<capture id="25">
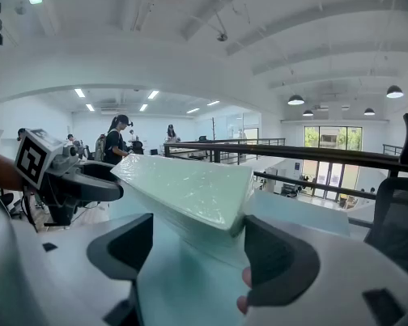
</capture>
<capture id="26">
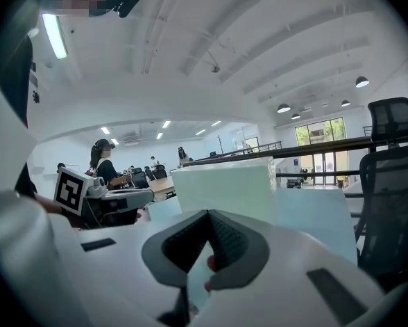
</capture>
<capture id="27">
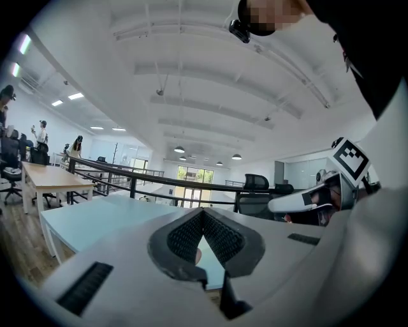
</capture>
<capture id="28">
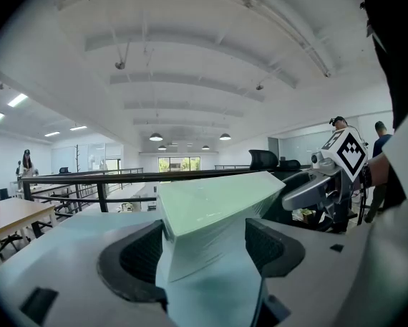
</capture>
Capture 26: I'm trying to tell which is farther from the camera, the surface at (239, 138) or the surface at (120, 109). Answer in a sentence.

The surface at (239, 138), it's more distant.

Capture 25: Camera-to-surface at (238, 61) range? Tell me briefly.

Roughly 10.6 ft from the viewpoint.

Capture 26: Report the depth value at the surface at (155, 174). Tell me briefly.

Around 8.5 ft.

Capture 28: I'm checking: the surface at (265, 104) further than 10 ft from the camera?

Yes

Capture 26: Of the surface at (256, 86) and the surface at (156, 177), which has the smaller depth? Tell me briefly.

Should be the surface at (156, 177).

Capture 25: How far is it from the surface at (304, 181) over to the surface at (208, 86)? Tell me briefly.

Around 10.1 ft, point to point.

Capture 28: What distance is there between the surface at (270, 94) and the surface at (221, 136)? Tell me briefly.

Roughly 9.2 ft.

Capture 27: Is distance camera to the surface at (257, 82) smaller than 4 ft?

No

